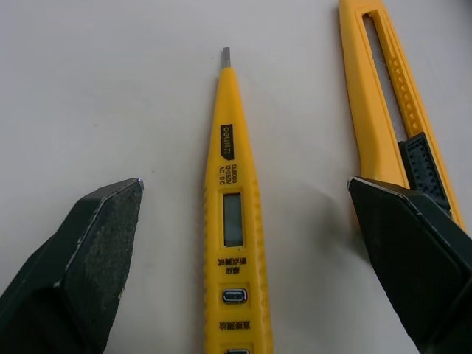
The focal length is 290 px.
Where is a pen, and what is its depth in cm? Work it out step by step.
Location: (232, 222)
Endpoints: (205, 201), (260, 200)
Apparent size = sqrt((260 - 205)**2 + (201 - 200)**2) = 55 px
Physical size ~ 1.8 cm
Depth = focal length * physical size / apparent size = 290 * 1.8 / 55 = 9.5 cm
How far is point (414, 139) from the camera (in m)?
0.113
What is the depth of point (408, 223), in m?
0.067
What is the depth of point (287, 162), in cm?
10.9
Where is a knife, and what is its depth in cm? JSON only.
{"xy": [383, 110], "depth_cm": 11.6}
